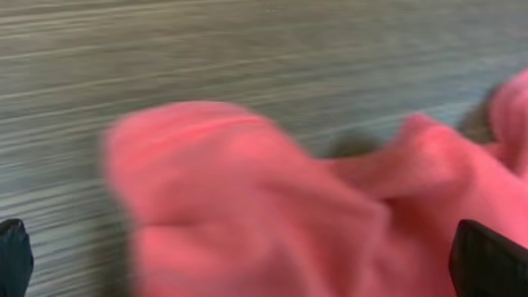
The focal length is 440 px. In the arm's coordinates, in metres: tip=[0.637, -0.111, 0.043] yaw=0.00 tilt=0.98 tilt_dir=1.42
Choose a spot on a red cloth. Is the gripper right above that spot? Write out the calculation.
Red cloth: at (287, 240)
Where the gripper would land: (214, 262)
Gap right in the picture ≈ 0.022 m
Gap up in the picture ≈ 0.007 m
Picture right, in the arm's axes = (cos(yaw), sin(yaw)) = (cos(0.00), sin(0.00)) = (1.000, 0.000)
Picture up, in the arm's axes = (-sin(yaw), cos(yaw)) = (0.000, 1.000)
Move = gap right · picture right + gap up · picture up = 0.022 · (1.000, 0.000) + 0.007 · (0.000, 1.000) = (0.022, 0.007) m
Goal = tip + move = (0.637, -0.111) + (0.022, 0.007) = (0.659, -0.104) m
Distance to move = √(0.022² + 0.007²) = 0.023 m
Lined up (within 0.02 m)? 0.023 ≥ 0.02, so no
